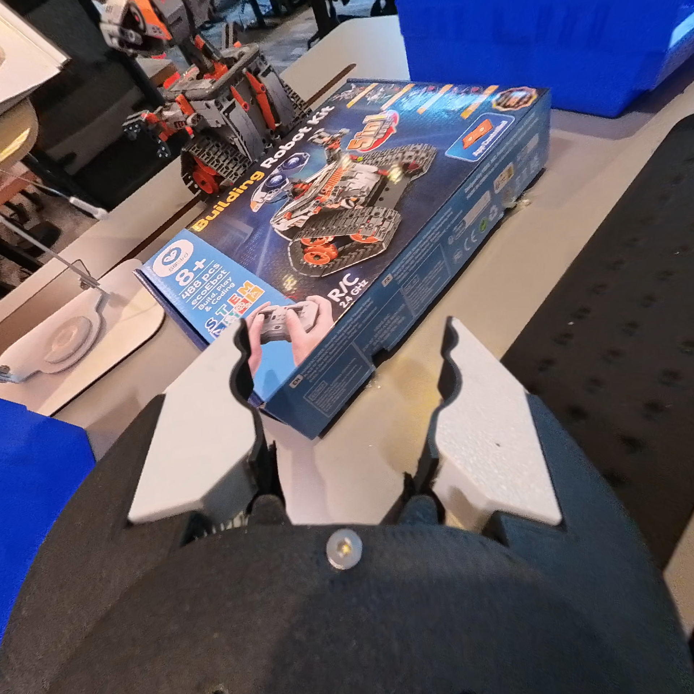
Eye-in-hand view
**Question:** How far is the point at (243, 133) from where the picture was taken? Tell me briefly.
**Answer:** I'd estimate 31.5 centimeters.

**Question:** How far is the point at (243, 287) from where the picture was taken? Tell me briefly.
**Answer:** I'd estimate 22.0 centimeters.

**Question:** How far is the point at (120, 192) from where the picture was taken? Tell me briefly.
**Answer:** I'd estimate 117.5 centimeters.

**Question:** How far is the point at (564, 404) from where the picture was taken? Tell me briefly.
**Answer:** I'd estimate 15.9 centimeters.

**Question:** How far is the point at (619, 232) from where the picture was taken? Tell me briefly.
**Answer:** I'd estimate 19.9 centimeters.

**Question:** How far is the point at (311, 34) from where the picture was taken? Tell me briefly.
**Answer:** I'd estimate 289.4 centimeters.

